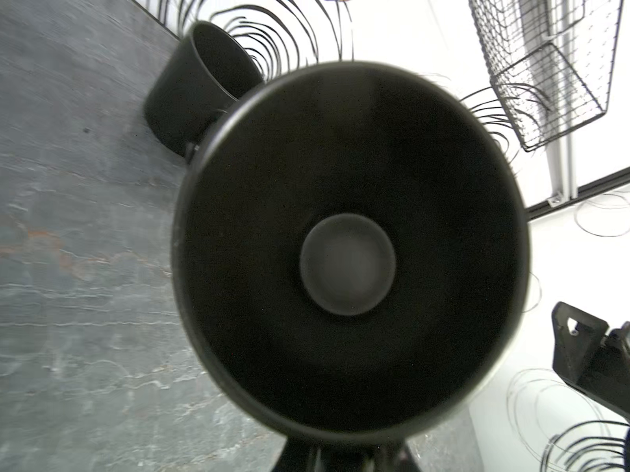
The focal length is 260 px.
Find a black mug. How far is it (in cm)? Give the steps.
Location: (180, 107)
Endpoints: (152, 132), (237, 43)
Span in the image = √((237 − 152)² + (132 − 43)²) = 123 px
Real span ≈ 12.0 cm
Depth = focal length × real span / span in the image = 260 × 12.0 / 123 = 25.4 cm
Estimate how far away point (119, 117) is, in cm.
24.6
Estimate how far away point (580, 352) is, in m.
0.255
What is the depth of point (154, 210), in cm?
24.2
